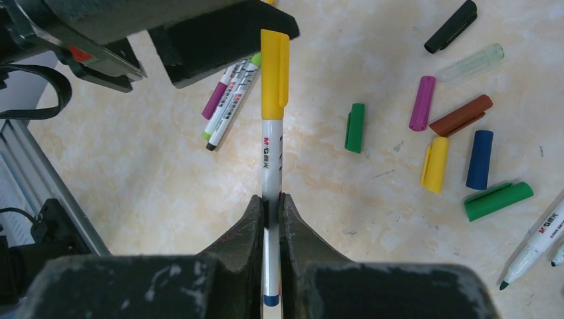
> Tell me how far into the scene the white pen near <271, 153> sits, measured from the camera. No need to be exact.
About 5 inches from the camera.
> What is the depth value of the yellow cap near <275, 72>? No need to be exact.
Roughly 5 inches.
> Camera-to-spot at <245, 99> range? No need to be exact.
Close to 12 inches.
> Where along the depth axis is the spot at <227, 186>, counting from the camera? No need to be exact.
The spot at <227, 186> sits about 12 inches away.
